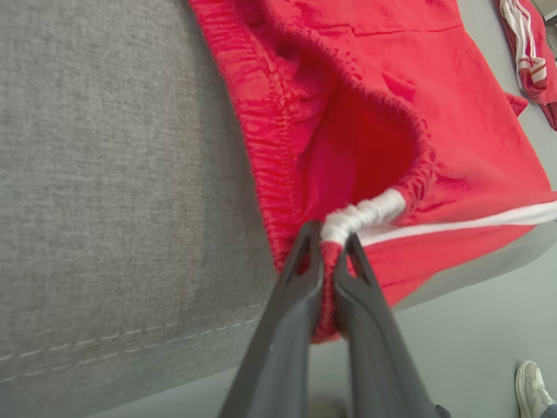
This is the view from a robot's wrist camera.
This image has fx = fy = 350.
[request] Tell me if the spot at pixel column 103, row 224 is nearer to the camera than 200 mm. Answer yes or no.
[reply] Yes.
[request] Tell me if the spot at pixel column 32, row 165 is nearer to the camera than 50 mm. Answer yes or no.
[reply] No.
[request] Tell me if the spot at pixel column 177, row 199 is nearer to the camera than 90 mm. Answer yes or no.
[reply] No.
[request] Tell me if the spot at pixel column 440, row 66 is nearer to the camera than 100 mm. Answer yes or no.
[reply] No.
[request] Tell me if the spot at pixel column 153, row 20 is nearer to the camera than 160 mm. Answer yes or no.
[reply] Yes.
